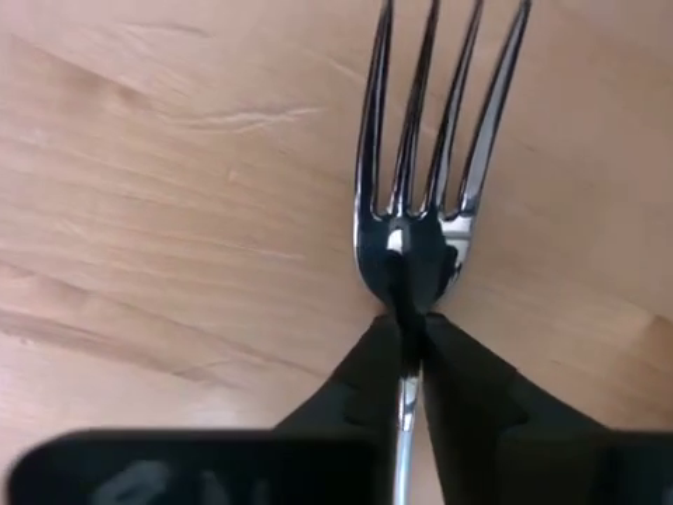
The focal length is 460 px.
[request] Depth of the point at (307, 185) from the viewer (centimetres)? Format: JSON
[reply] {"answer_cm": 9.2}
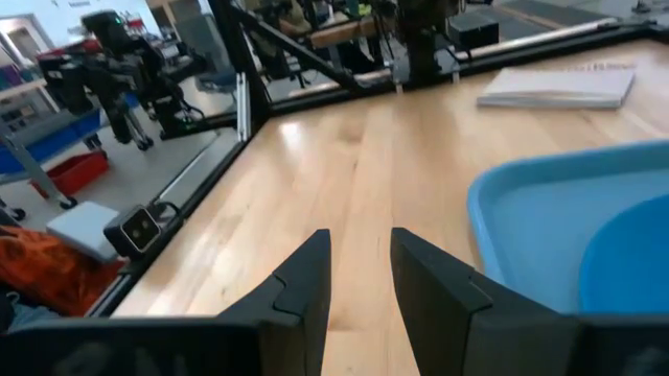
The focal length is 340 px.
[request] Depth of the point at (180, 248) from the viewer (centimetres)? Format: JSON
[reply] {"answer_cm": 40.1}
